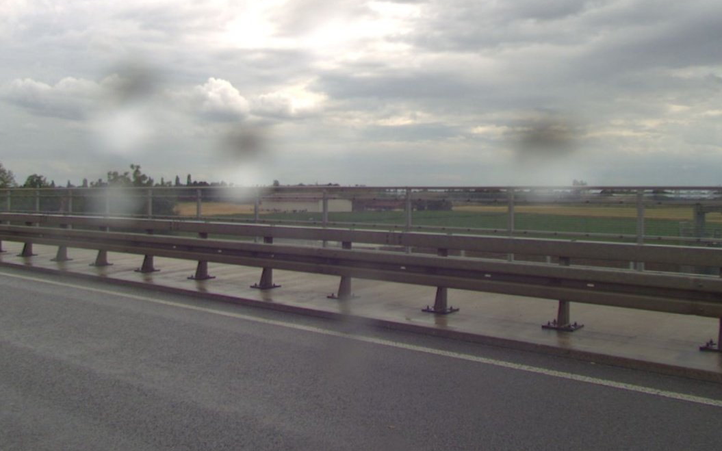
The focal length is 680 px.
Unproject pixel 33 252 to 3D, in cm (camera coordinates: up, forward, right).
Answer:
(-56, 1349, -672)

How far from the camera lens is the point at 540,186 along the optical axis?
10.2 metres

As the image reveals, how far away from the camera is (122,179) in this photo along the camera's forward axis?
63.5 metres

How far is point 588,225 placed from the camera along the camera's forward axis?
32.4ft

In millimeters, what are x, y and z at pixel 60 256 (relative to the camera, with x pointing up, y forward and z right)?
(-558, 12195, -5545)

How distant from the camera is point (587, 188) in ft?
32.1

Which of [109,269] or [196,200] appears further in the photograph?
[196,200]

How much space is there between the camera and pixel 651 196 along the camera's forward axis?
9.25 meters

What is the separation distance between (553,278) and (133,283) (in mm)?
5872

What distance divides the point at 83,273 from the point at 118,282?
1.45 metres

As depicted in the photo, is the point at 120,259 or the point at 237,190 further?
the point at 237,190

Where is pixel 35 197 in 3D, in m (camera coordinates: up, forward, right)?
(0.78, 18.94, -9.42)

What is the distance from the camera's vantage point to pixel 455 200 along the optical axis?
36.2 feet

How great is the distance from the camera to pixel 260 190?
1358 cm

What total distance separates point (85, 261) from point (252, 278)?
13.4 feet

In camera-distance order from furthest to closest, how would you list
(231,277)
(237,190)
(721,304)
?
(237,190) > (231,277) > (721,304)

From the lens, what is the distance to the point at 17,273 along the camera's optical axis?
1120cm

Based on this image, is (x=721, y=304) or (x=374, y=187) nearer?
(x=721, y=304)

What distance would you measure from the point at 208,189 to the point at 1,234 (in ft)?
13.9

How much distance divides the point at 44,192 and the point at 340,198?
1074cm

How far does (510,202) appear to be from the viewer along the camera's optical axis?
10499 mm

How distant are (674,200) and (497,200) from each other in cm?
241

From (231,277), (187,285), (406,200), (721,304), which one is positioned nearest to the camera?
(721,304)
